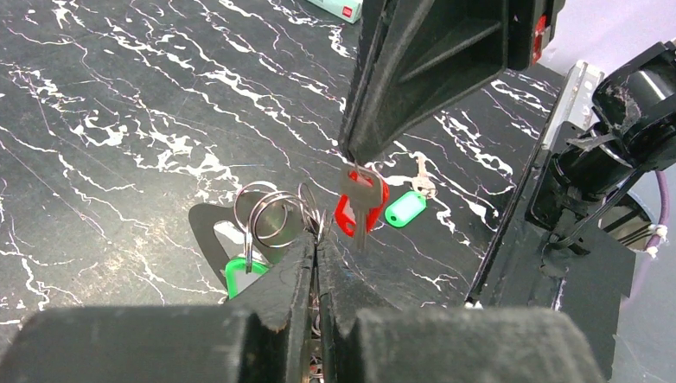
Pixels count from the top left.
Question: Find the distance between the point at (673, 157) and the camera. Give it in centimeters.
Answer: 34.8 centimeters

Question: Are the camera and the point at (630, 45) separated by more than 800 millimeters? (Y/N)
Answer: N

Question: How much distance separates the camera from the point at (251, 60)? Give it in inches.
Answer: 16.4 inches

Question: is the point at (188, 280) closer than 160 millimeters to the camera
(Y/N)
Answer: N

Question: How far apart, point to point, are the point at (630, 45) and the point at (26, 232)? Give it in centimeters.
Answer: 76.5 centimeters

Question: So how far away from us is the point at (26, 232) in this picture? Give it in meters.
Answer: 0.245 meters

